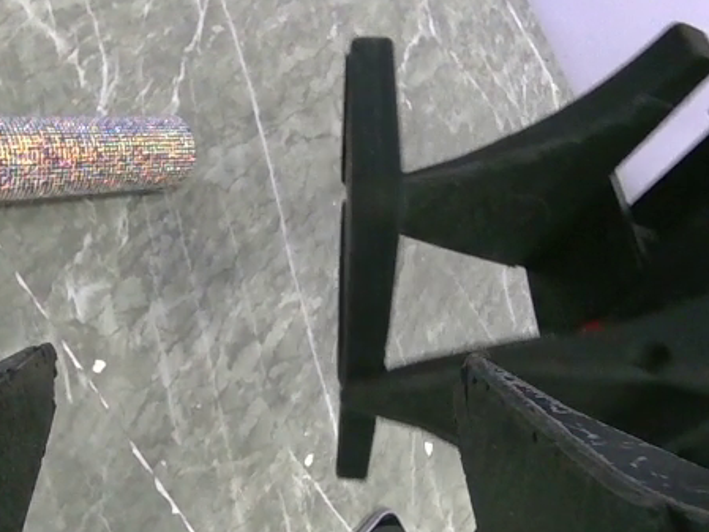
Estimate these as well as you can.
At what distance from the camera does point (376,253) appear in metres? 0.159 metres
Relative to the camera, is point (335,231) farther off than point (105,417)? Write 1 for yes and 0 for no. 1
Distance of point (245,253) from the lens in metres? 0.409 metres
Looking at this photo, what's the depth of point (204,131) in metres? 0.408 metres
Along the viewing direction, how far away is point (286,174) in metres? 0.445 metres
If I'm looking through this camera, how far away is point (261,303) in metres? 0.408 metres
